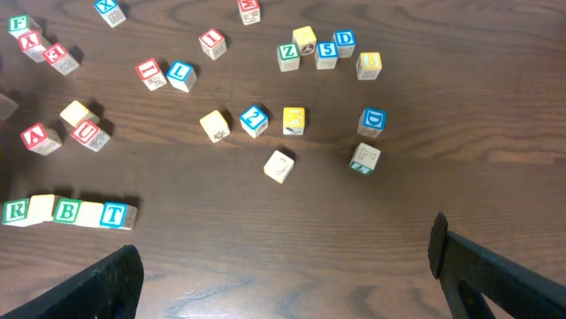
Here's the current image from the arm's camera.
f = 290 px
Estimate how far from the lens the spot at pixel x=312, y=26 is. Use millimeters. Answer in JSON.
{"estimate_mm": 498}

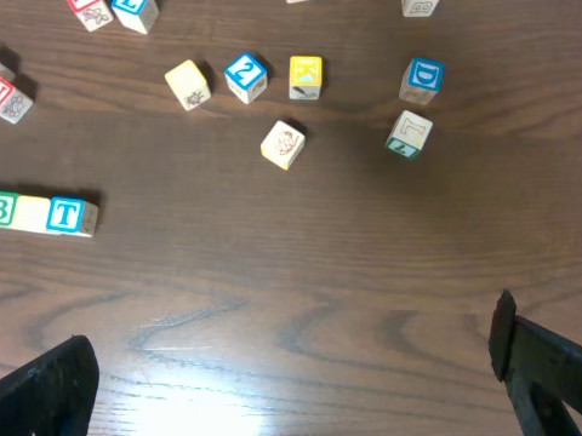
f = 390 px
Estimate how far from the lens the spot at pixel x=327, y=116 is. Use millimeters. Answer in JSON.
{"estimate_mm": 399}

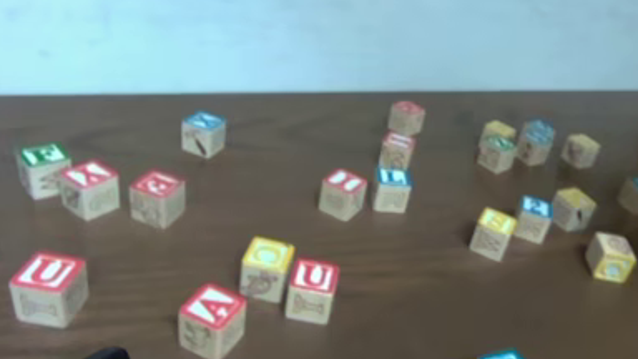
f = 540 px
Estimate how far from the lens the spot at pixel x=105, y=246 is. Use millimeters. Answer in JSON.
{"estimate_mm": 415}

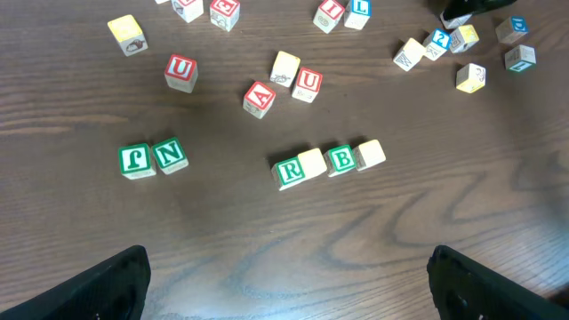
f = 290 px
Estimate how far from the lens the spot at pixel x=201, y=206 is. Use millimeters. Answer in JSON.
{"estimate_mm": 339}

